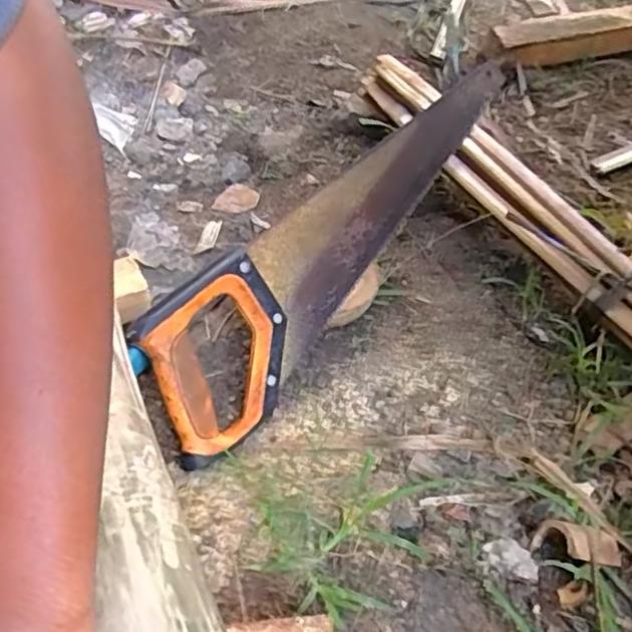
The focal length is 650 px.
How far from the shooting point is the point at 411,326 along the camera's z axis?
670mm

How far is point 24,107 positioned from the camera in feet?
0.834

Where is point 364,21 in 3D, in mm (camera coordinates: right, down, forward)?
(75, -454, 1002)

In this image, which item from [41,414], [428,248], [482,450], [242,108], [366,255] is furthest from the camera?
[242,108]

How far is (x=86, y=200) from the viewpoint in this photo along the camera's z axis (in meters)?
0.277

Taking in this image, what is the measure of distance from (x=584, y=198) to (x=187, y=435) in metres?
0.603

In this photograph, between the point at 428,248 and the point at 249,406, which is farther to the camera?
the point at 428,248

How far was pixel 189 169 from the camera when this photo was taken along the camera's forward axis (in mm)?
764

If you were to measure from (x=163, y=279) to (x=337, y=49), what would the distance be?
486 mm

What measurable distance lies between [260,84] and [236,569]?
636 mm

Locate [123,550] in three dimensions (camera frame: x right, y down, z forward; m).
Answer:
(-0.108, 0.131, 0.365)

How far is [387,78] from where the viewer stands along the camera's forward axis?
2.469 feet

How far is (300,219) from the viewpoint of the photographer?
0.593 m

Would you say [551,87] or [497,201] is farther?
[551,87]

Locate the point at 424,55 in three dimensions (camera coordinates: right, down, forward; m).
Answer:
(0.160, -0.383, 0.956)

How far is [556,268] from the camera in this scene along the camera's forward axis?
0.638 m

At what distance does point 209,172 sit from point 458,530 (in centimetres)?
48.3

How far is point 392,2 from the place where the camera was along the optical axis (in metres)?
1.044

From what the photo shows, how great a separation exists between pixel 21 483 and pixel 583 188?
2.583 ft

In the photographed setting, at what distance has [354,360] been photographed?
63.6cm

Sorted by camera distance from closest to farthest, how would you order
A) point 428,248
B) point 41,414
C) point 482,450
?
point 41,414
point 482,450
point 428,248

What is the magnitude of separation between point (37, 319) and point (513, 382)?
0.492m
